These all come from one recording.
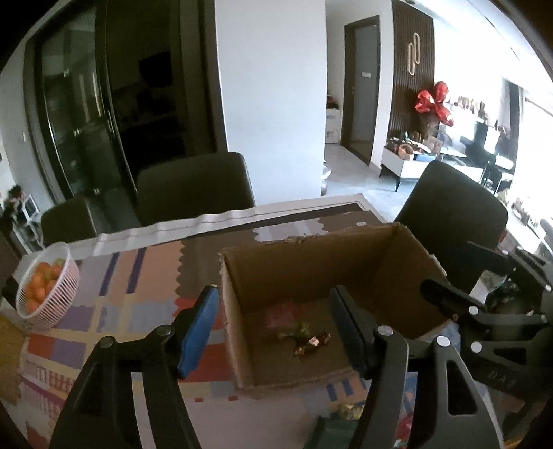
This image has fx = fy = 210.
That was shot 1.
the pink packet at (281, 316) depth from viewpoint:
0.300 metres
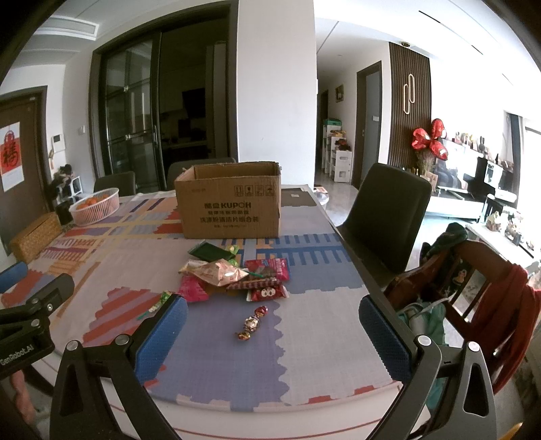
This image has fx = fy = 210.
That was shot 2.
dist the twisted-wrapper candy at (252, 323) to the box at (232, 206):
0.261 metres
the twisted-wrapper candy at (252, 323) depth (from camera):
0.259 metres
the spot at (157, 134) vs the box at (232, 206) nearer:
the box at (232, 206)
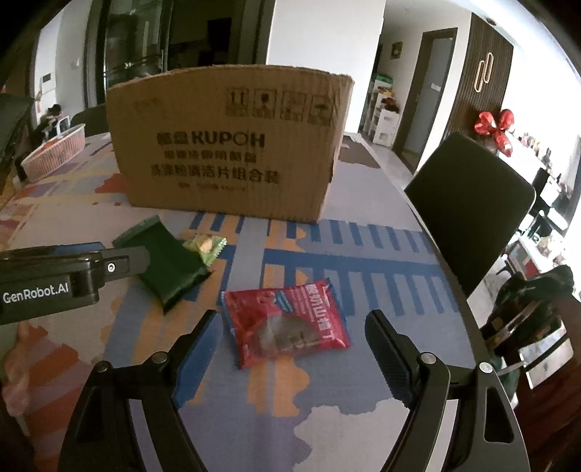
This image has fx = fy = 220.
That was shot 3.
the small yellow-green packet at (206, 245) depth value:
0.177 metres
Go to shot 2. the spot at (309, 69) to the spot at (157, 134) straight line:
1.377 metres
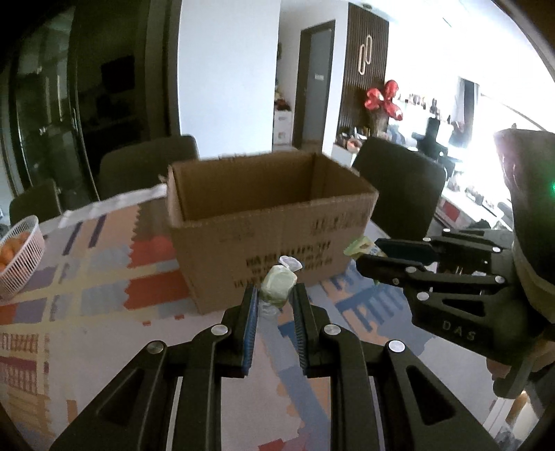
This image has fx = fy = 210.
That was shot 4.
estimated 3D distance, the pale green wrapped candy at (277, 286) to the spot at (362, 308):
0.218 metres
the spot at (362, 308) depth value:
0.278 metres
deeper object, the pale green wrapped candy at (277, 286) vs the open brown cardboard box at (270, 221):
the open brown cardboard box
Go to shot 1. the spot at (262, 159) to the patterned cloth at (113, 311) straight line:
1.142 metres
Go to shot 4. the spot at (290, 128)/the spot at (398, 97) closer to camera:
the spot at (398, 97)
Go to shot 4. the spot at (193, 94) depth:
0.977 metres
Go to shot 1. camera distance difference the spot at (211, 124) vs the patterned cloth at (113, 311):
0.767 metres
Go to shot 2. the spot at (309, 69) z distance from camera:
1.192 metres
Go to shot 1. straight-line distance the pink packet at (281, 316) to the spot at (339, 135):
3.519 metres
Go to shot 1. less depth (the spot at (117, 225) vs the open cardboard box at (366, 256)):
the open cardboard box at (366, 256)
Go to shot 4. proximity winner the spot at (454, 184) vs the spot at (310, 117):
the spot at (454, 184)
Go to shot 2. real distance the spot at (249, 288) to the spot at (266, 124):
1.413 metres
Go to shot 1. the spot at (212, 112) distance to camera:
1.009 metres
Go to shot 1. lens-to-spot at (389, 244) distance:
0.268 metres
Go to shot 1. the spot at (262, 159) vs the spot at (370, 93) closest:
the spot at (262, 159)
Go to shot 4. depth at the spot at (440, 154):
2.548 metres
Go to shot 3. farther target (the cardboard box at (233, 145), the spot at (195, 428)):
the cardboard box at (233, 145)
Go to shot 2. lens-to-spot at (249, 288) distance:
0.323 metres
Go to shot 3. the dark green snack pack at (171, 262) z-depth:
0.158 metres
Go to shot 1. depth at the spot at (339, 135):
3.146 metres
